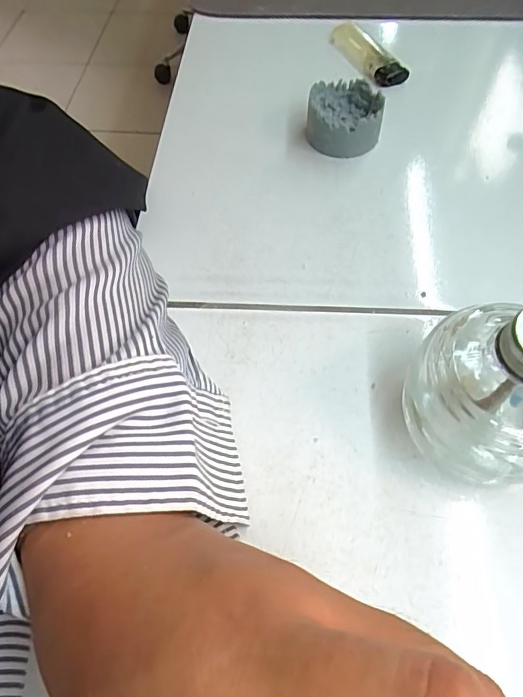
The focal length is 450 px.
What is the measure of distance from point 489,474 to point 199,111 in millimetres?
637

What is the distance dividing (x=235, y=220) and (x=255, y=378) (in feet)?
0.362

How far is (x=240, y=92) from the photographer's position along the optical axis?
0.568 metres

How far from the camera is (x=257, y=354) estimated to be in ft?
0.785

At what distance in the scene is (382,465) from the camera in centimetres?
20.7

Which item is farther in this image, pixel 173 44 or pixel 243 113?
pixel 173 44

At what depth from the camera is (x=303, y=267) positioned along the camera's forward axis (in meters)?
0.265

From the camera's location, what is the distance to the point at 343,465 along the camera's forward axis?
0.207 meters

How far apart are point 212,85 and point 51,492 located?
0.606m

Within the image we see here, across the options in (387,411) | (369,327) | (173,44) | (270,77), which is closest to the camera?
(387,411)

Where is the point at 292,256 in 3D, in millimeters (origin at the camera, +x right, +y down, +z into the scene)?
(18, -55, 268)

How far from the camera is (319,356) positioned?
0.774 ft

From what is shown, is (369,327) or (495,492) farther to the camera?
(369,327)

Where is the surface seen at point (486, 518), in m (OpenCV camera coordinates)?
(0.095, 0.072, 0.193)

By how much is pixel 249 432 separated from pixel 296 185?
0.558 ft

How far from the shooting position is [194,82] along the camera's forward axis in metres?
0.626

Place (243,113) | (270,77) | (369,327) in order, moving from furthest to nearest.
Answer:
(243,113) → (270,77) → (369,327)

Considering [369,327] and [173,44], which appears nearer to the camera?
[369,327]

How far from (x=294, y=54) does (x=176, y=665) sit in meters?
0.502

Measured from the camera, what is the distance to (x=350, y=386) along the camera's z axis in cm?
22.6

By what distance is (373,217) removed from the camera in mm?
281

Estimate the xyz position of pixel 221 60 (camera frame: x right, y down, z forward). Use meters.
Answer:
(-0.048, -0.346, 0.546)

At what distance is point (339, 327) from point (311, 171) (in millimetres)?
122
